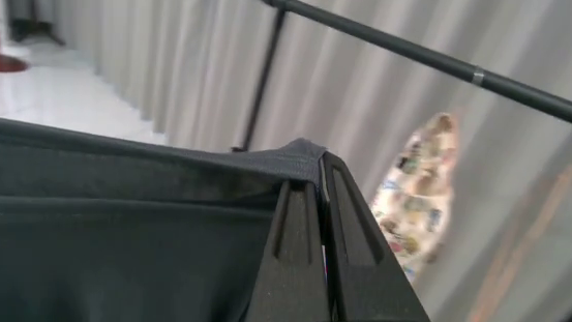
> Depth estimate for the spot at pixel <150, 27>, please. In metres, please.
2.215
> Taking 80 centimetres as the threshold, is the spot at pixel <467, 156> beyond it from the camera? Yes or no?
Yes
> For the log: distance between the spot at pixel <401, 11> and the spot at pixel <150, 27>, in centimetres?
173.6
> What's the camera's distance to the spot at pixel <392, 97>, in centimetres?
119.9
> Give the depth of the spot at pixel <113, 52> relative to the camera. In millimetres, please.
2636
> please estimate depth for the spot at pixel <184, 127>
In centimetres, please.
212.3
